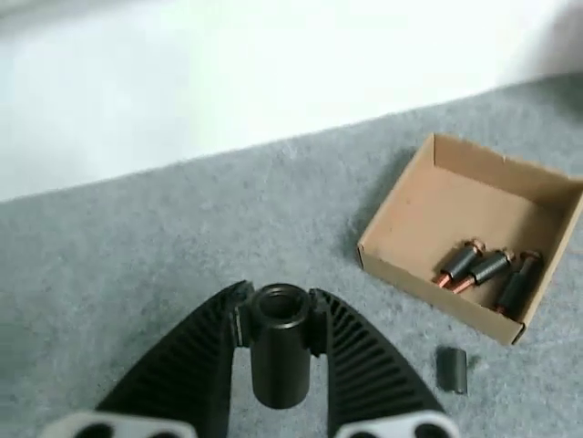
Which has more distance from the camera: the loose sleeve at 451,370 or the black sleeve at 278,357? loose sleeve
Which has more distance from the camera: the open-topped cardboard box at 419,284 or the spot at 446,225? spot at 446,225
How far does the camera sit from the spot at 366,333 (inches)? 4.1
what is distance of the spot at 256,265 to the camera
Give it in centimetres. 45.1
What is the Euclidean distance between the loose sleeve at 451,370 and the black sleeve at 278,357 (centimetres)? 27.6
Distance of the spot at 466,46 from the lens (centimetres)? 45.3
